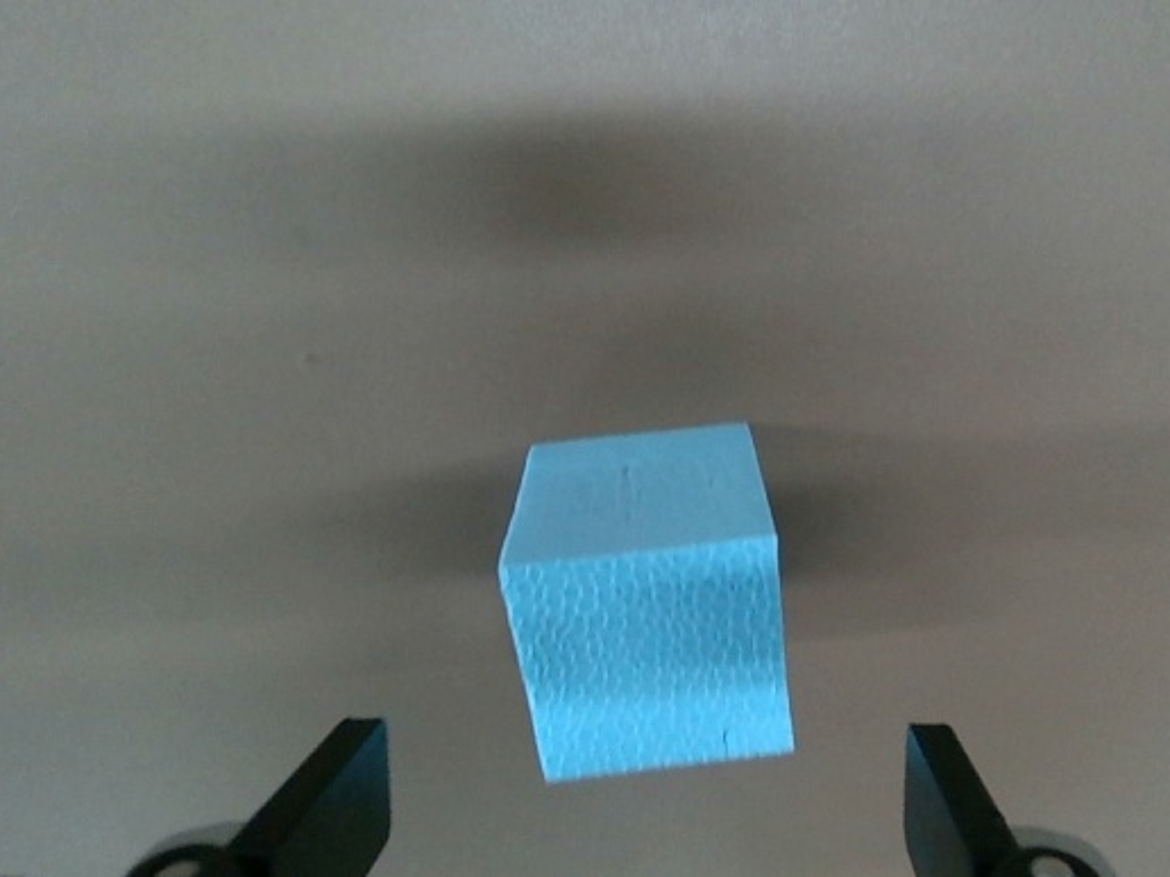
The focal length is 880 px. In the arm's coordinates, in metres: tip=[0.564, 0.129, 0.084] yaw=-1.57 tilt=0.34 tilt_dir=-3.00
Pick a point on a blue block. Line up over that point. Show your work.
Blue block: at (640, 556)
Where the gripper would land: (650, 634)
Error right in the picture ≈ -0.001 m
Error up in the picture ≈ 0.020 m
Picture right, in the arm's axes = (cos(yaw), sin(yaw)) = (cos(-1.57), sin(-1.57)) = (0.001, -1.000)
Picture up, in the arm's axes = (-sin(yaw), cos(yaw)) = (1.000, 0.001)
Move = error right · picture right + error up · picture up = -0.001 · (0.001, -1.000) + 0.020 · (1.000, 0.001) = (0.020, 0.001) m
Target = tip + move = (0.564, 0.129) + (0.020, 0.001) = (0.584, 0.130) m
Length of the move = √(0.020² + 0.001²) = 0.02002 m
Lined up before the move (within 0.02 m)? 0.02002 ≥ 0.02, so no
